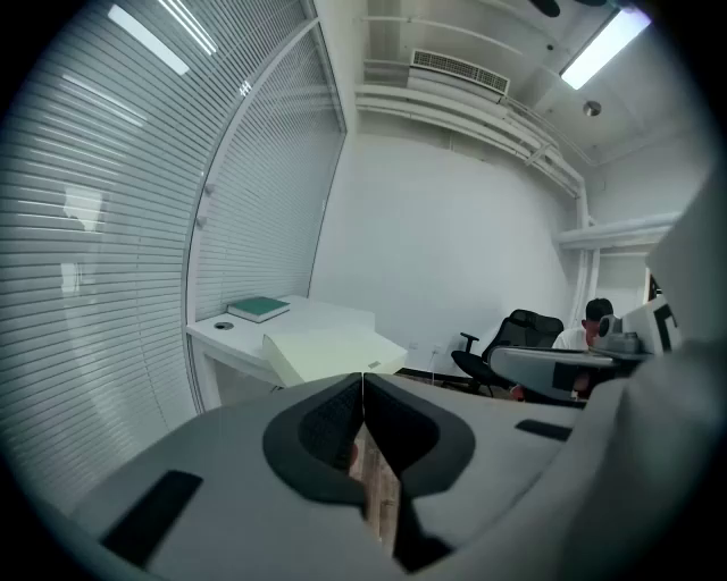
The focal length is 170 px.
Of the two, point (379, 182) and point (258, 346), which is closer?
point (258, 346)

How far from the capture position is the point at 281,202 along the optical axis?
823 millimetres

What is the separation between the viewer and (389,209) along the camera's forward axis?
151.0 cm

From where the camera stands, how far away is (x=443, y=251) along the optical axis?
156.1 centimetres

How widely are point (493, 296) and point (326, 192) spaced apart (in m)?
1.981

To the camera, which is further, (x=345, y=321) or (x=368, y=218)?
(x=368, y=218)

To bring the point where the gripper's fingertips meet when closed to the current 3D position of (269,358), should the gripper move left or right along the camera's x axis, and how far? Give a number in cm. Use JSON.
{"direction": "left", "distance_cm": 23.0}

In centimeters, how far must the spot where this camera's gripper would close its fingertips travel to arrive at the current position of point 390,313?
153.8

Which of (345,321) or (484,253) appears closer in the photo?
(345,321)

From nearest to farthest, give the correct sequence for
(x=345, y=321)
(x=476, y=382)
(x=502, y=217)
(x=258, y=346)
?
1. (x=258, y=346)
2. (x=345, y=321)
3. (x=476, y=382)
4. (x=502, y=217)

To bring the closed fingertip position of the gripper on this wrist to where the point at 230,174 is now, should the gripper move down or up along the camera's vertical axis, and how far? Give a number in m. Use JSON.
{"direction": "up", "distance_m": 0.467}

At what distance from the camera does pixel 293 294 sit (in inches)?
48.15

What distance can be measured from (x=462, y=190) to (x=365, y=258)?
4.151ft

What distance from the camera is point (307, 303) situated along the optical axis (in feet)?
3.362

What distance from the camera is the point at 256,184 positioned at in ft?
1.986

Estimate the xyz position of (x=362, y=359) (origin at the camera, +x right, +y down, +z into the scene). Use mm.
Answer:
(-2, 161, 374)

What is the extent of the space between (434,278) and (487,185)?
1253mm

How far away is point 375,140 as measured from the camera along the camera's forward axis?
1468 mm

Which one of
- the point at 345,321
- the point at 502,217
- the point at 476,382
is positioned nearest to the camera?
the point at 345,321

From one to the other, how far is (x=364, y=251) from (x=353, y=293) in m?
0.397

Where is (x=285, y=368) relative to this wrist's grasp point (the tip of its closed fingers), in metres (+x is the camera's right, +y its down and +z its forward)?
(-0.162, 0.105, 0.195)

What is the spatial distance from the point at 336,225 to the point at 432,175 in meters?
1.099

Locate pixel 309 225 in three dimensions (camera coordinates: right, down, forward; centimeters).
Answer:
(-41.3, -48.4, 123.5)

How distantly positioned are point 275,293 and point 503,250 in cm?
218.1

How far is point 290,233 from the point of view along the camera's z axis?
3.283ft

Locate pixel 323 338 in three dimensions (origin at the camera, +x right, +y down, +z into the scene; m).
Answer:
(-0.106, 0.132, 0.434)

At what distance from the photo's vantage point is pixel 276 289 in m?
0.981
